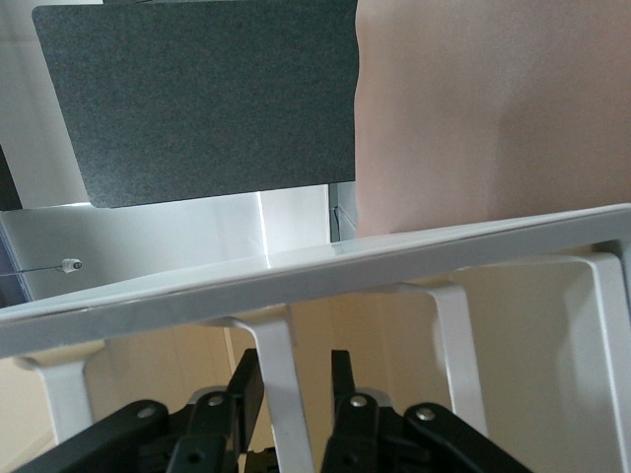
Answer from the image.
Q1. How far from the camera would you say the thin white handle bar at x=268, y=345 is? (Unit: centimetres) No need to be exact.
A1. It's about 13cm away.

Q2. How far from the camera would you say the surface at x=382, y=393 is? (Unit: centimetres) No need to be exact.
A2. It's about 23cm away.

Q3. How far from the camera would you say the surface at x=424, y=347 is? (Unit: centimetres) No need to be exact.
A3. It's about 17cm away.

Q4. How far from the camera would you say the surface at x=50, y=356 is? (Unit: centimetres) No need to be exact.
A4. It's about 12cm away.

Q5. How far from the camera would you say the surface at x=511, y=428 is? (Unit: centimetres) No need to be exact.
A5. It's about 22cm away.

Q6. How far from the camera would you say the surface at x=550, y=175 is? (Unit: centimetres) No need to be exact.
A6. It's about 21cm away.

